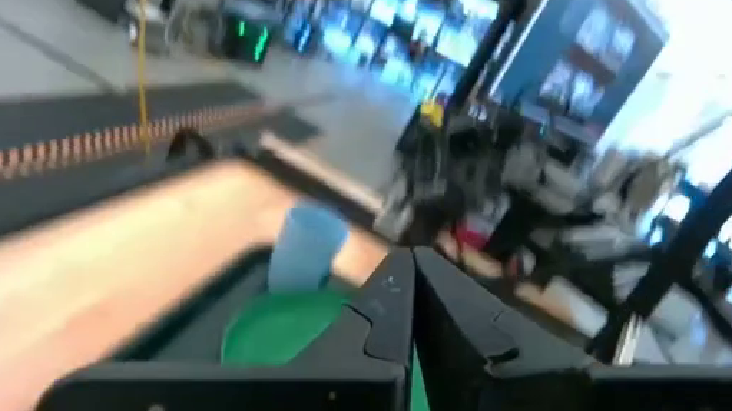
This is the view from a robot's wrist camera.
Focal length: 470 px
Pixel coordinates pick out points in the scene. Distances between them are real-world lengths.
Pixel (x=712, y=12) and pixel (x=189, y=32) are 4.62 meters apart.
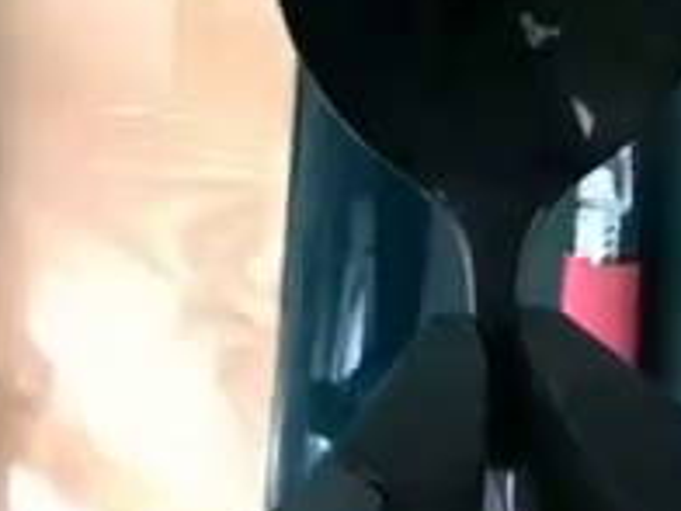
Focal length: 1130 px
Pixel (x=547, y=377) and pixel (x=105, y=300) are 0.24 meters apart.
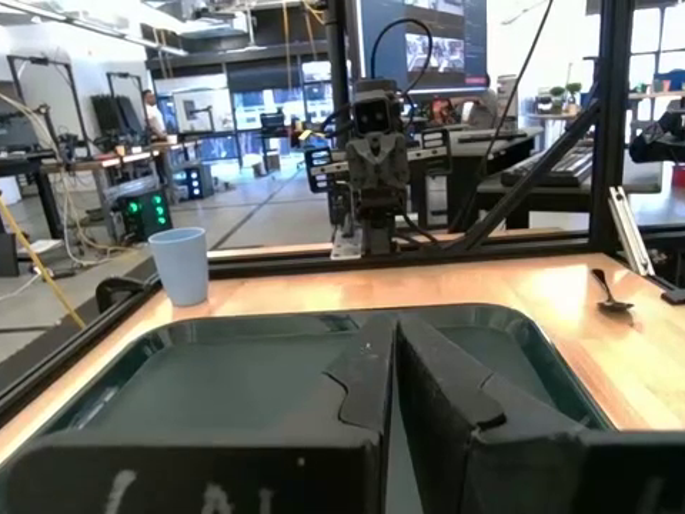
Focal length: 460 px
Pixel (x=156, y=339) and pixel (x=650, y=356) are 0.53 meters apart.
